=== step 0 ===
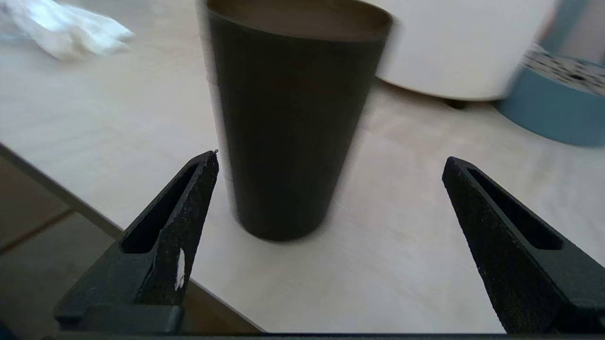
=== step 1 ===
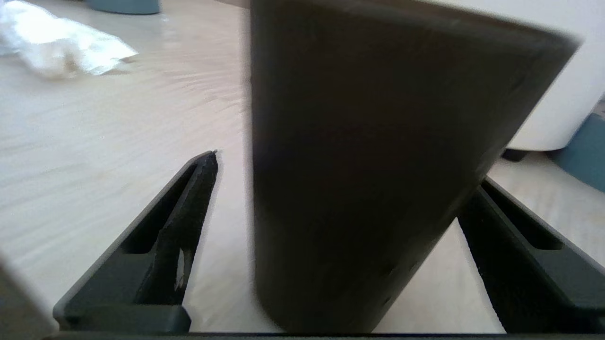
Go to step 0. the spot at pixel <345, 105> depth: 121 mm
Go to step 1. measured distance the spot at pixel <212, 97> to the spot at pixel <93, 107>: 96 mm
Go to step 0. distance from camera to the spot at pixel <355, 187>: 211 mm
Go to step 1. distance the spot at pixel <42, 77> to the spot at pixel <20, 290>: 242 mm
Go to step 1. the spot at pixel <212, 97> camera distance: 291 mm
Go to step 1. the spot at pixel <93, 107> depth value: 240 mm
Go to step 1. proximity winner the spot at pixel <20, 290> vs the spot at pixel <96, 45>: the spot at pixel <20, 290>
